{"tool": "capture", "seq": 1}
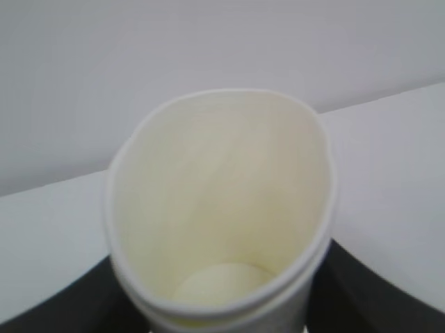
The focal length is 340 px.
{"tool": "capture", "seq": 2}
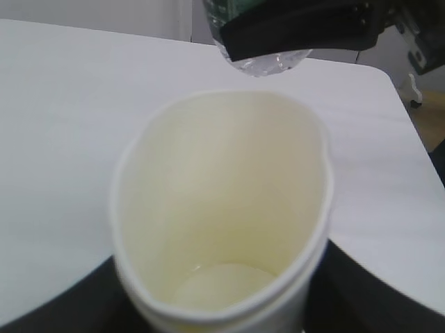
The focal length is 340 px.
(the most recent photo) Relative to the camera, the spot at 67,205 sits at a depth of 0.24 metres.
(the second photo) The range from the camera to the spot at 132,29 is 0.96 metres.
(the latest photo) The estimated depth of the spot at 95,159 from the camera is 0.28 metres.
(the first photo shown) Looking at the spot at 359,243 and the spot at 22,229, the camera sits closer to the spot at 359,243.
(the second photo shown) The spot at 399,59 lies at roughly 1.55 metres from the camera.
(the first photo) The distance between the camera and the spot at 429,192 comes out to 0.29 metres.
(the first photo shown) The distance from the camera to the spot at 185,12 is 0.35 metres.
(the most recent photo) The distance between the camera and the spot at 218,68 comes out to 0.43 metres.
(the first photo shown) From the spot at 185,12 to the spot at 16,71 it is 0.17 metres.
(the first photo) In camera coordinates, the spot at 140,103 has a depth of 0.37 metres.
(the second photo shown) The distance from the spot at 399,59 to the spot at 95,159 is 1.62 metres.
